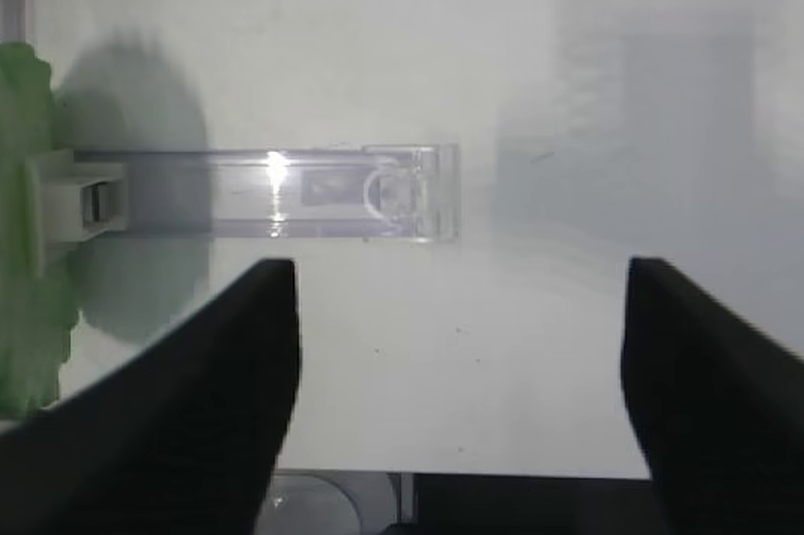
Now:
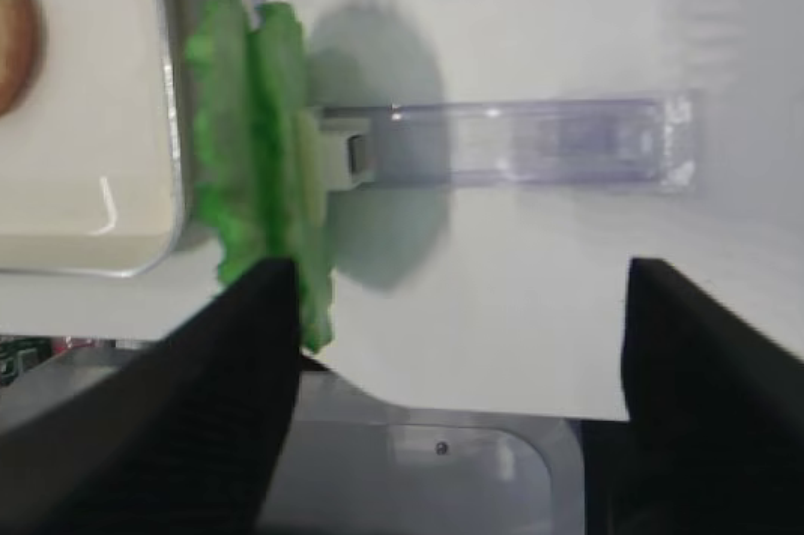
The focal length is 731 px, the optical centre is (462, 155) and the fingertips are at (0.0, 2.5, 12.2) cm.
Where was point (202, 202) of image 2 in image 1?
out of view
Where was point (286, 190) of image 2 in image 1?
out of view
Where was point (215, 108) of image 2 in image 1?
out of view
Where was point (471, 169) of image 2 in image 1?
[233, 217]
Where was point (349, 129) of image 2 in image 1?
[93, 176]
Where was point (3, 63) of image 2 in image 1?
out of view
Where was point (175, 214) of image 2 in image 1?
out of view
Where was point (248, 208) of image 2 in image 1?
out of view
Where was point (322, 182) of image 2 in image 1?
[41, 234]
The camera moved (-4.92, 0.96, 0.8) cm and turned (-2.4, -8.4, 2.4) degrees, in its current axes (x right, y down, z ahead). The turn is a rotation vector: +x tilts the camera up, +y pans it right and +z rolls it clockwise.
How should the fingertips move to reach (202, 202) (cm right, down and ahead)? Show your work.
Same point in image 1: out of view, so can't triangulate
Estimated depth ≈ 17.6 cm
Right of the camera = (x − centre x) × depth / focal length = (202 − 462) × 17.6 / 731 = -6.3 cm
Down from the camera = (y − centre y) × depth / focal length = (202 − 155) × 17.6 / 731 = 1.1 cm
Offset = (right, down, depth) − fingertips = (-6.3, 1.1, 17.6) − (0.0, 2.5, 12.2) = (-6.3, -1.4, 5.4) cm
Between the fingers? no
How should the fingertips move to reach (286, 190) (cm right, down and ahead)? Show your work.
Same point in image 1: out of view, so can't triangulate
Estimated depth ≈ 20.7 cm
Right of the camera = (x − centre x) × depth / focal length = (286 − 462) × 20.7 / 731 = -5.0 cm
Down from the camera = (y − centre y) × depth / focal length = (190 − 155) × 20.7 / 731 = 1.0 cm
Offset = (right, down, depth) − fingertips = (-5.0, 1.0, 20.7) − (0.0, 2.5, 12.2) = (-5.0, -1.5, 8.5) cm
Between the fingers? no
